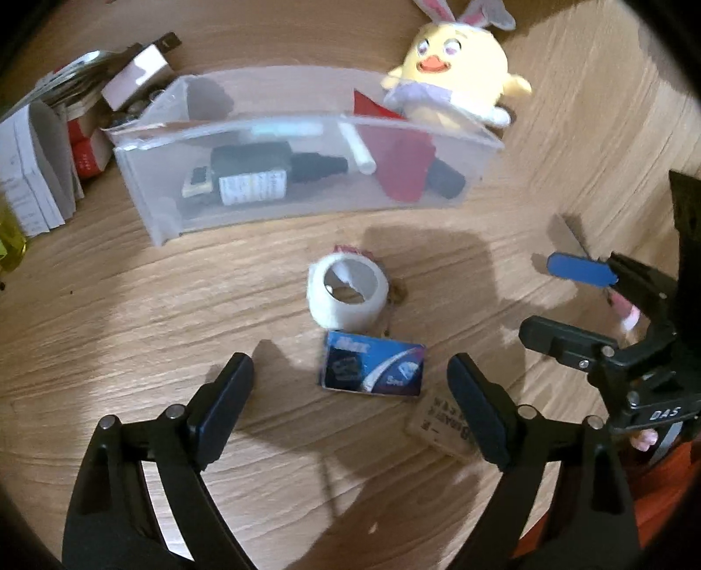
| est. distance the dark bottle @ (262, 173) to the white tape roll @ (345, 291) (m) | 0.08 |
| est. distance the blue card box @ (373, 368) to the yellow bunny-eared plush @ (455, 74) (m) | 0.33 |
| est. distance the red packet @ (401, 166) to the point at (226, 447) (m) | 0.19 |
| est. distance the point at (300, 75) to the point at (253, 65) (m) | 0.11 |
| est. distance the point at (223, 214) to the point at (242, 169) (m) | 0.04 |
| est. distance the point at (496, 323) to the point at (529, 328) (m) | 0.05 |
